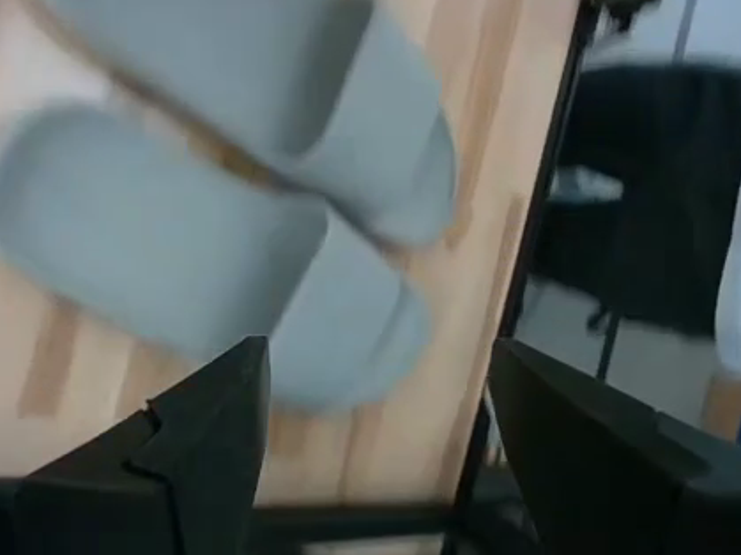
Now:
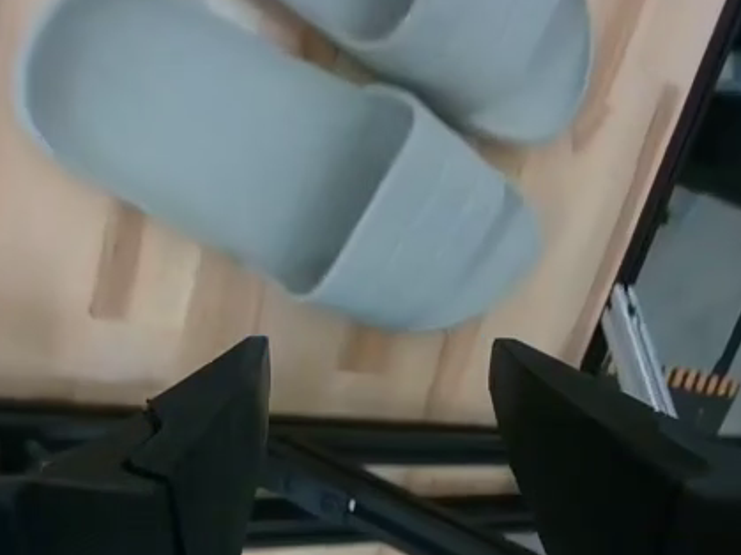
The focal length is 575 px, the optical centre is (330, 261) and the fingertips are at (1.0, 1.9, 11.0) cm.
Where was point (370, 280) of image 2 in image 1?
[294, 363]
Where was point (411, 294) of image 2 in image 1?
[328, 375]
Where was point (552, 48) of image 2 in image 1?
[429, 164]
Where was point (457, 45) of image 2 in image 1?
[361, 162]
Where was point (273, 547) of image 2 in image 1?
out of view
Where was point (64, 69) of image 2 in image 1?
[24, 181]
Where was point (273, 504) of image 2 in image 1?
out of view
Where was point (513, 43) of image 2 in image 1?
[401, 162]
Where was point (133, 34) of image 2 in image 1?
[87, 152]
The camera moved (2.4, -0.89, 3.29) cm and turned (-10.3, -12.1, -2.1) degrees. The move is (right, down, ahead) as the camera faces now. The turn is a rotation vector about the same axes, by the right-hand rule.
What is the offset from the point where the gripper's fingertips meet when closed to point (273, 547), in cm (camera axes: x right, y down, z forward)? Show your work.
Match in image 1: out of view, so can't triangulate
Depth by eye ≈ 32.3 cm
Right of the camera = (x − centre x) × depth / focal length = (273 − 330) × 32.3 / 575 = -3.2 cm
Down from the camera = (y − centre y) × depth / focal length = (547 − 261) × 32.3 / 575 = 16.1 cm
Offset = (right, down, depth) − fingertips = (-3.2, 16.1, 32.3) − (1.0, 1.9, 11.0) = (-4.2, 14.2, 21.3) cm
Between the fingers? no
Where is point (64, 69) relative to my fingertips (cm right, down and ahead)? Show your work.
Match in image 1: (24, 181)
Lens distortion: small
Corrected for the turn = (24, 181) rotated by (10.3, 12.1, 2.1) degrees = (162, 74)
Shift in x = 162 − 64 = 98 px
Pixels from centre = 162 − 330 = -168 px
Depth = (focal length × move right − pixels from centre × move ahead) / shift = (575 × 2.4 − (-168) × 3.29) / 98 = (1380 − (-552.72)) / 98 = 1932.72 / 98 = 19.7 cm
Right of the camera = (x − centre x) × depth / focal length = (64 − 330) × 19.7 / 575 = -9.1 cm
Down from the camera = (y − centre y) × depth / focal length = (69 − 261) × 19.7 / 575 = -6.6 cm
Offset = (right, down, depth) − fingertips = (-9.1, -6.6, 19.7) − (1.0, 1.9, 11.0) = (-10.1, -8.5, 8.7) cm
Between the fingers? no
